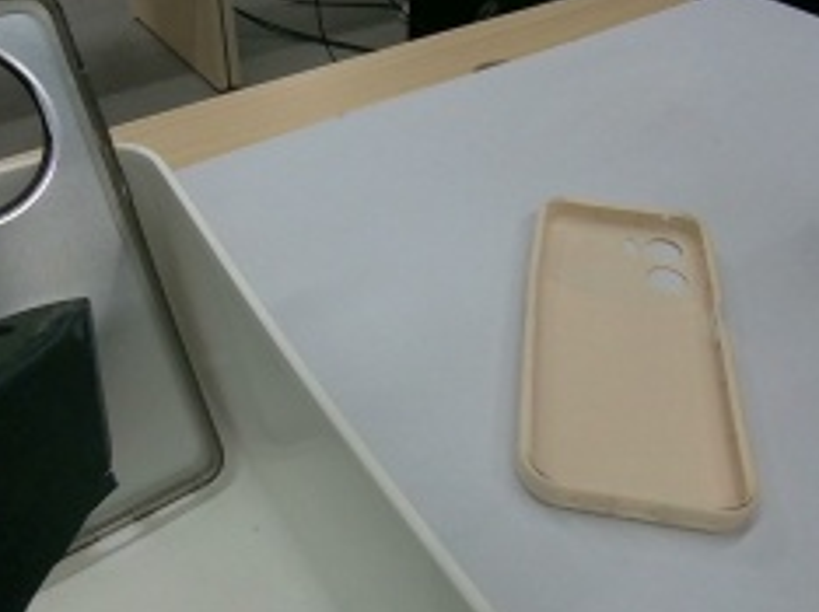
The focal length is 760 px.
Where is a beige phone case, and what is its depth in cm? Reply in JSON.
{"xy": [638, 452], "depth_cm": 27.6}
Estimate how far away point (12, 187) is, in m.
0.229
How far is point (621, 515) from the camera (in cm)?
25.4
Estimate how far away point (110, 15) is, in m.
2.118
